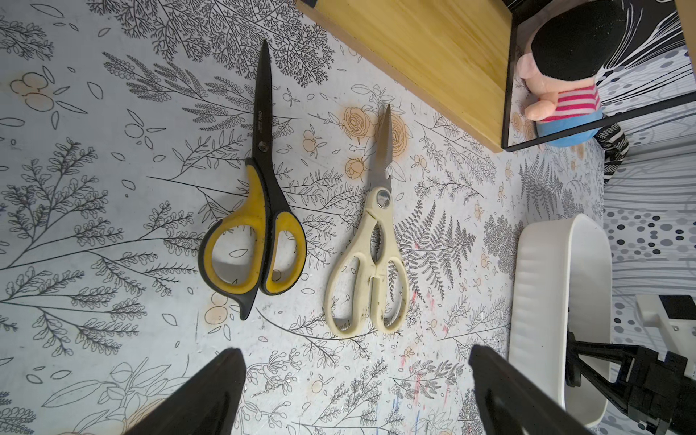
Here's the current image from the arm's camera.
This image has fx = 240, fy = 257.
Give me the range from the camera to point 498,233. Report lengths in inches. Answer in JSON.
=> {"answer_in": 13.1}
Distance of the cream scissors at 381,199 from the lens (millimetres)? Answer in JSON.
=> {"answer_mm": 216}
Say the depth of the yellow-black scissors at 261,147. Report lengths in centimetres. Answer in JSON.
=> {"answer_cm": 16.6}
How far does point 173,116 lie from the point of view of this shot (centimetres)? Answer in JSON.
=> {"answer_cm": 14.8}
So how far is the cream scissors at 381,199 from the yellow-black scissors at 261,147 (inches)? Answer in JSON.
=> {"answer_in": 4.1}
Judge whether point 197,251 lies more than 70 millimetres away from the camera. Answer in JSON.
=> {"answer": true}
